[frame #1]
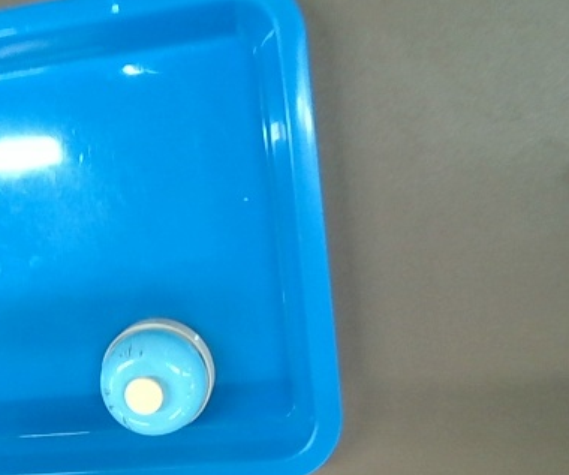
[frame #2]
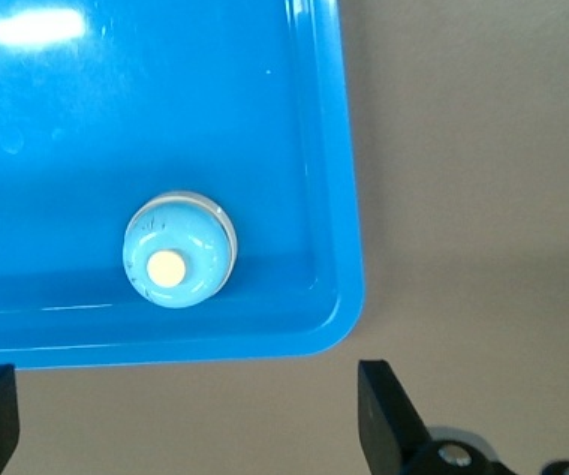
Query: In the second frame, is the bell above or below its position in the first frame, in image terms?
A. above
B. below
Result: A
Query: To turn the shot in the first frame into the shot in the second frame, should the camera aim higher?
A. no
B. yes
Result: A
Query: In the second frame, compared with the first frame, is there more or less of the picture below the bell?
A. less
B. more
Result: B
